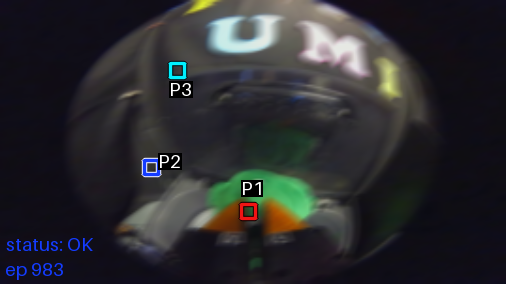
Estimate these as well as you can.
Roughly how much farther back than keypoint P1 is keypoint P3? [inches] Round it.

13 inches

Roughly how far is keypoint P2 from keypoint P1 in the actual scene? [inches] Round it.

40 inches

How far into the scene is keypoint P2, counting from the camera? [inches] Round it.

29 inches

